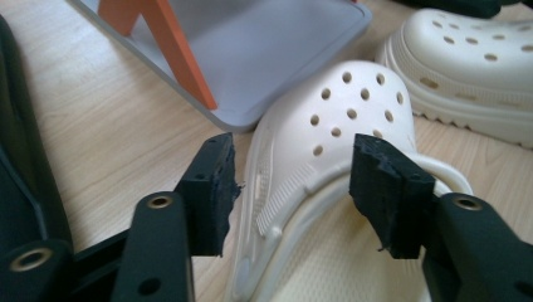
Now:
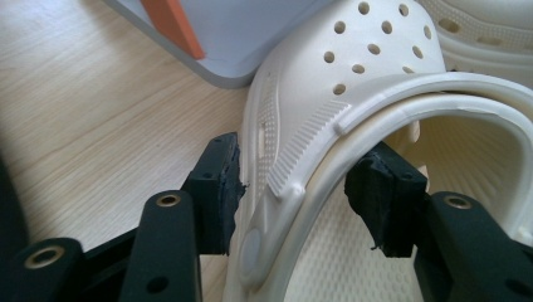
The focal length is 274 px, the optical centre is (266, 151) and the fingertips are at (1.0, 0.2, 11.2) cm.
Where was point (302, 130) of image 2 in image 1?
[284, 185]
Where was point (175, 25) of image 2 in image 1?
[194, 83]
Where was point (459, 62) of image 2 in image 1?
[441, 113]
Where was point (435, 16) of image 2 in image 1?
[416, 76]
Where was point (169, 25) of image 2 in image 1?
[189, 82]
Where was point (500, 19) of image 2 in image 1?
[472, 80]
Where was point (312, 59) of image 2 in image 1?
[301, 121]
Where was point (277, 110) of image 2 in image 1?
[271, 162]
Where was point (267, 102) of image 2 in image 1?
[264, 153]
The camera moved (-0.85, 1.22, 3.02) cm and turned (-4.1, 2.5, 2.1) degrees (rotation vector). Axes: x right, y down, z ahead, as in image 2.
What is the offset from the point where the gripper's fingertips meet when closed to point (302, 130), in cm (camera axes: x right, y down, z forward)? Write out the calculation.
Match in image 1: (284, 185)
Lens distortion: small
Without the rotation = (284, 185) rotated by (4.1, -2.5, -2.1) degrees = (273, 165)
Shift in y = 165 - 130 = 35 px
Pixels from centre = 165 - 151 = 14 px
Depth = (focal length * move down - pixels from centre * move ahead) / shift = (274 * 1.22 - 14 * 3.02) / 35 = (334.28 - 42.28) / 35 = 292 / 35 = 8.3 cm
Right of the camera = (x - centre x) * depth / focal length = (302 - 266) * 8.3 / 274 = 1.1 cm
Down from the camera = (y - centre y) * depth / focal length = (130 - 151) * 8.3 / 274 = -0.6 cm
From the fingertips = (right, down, depth) - fingertips = (1.1, -0.6, 8.3) - (1.0, 0.2, 11.2) = (0.1, -0.8, -2.9) cm
Would the fingertips close on that exact spot? maybe
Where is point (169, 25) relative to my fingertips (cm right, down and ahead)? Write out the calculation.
Match in image 1: (189, 82)
Lens distortion: small
Without the rotation = (189, 82) rotated by (4.1, -2.5, -2.1) degrees = (171, 63)
Shift in y = 63 - 25 = 38 px
Pixels from centre = 63 - 151 = -88 px
Depth = (focal length * move down - pixels from centre * move ahead) / shift = (274 * 1.22 - (-88) * 3.02) / 38 = (334.28 - (-265.76)) / 38 = 600.04 / 38 = 15.8 cm
Right of the camera = (x - centre x) * depth / focal length = (169 - 266) * 15.8 / 274 = -5.6 cm
Down from the camera = (y - centre y) * depth / focal length = (25 - 151) * 15.8 / 274 = -7.3 cm
From the fingertips = (right, down, depth) - fingertips = (-5.6, -7.3, 15.8) - (1.0, 0.2, 11.2) = (-6.6, -7.5, 4.6) cm
Would the fingertips close on that exact spot? no
